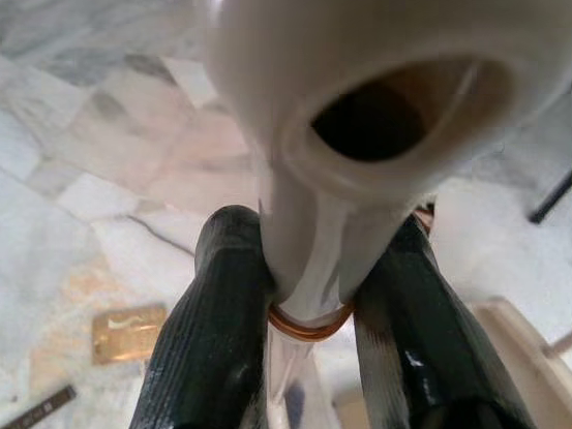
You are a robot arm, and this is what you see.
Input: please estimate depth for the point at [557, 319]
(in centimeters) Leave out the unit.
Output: 79.6
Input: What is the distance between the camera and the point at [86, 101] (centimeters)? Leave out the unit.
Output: 111.5
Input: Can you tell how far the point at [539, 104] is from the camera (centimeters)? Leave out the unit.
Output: 7.8
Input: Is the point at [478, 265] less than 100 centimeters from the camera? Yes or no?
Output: yes
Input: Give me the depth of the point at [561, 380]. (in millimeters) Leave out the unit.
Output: 635
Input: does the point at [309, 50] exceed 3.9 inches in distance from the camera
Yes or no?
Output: no
